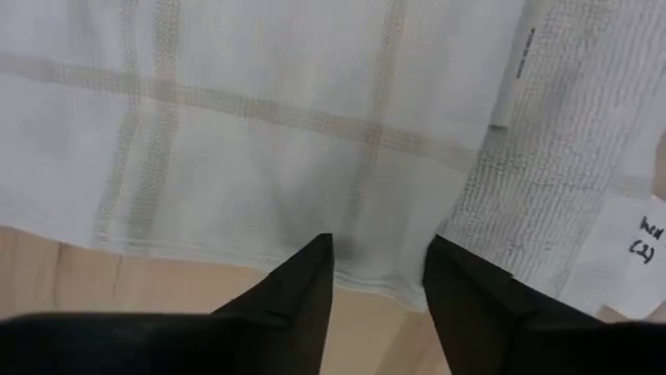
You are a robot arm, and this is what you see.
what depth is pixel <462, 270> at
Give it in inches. ~3.0 in
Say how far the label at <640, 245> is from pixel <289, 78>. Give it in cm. ~12.6 cm
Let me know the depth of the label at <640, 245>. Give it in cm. ~10.9 cm
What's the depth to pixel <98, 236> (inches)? ~4.7 in
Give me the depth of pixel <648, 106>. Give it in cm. ~10.0 cm
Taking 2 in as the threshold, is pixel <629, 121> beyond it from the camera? Yes
